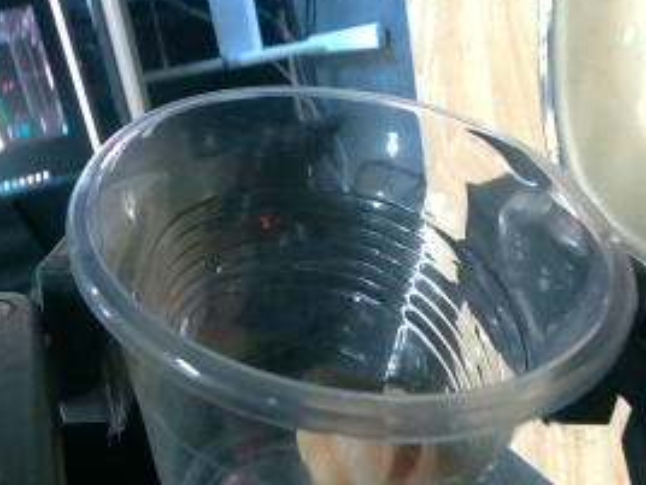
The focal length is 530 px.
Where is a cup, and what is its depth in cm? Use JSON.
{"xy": [353, 273], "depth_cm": 14.5}
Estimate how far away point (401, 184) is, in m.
0.131
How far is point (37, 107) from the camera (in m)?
1.583
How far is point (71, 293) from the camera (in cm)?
7.3
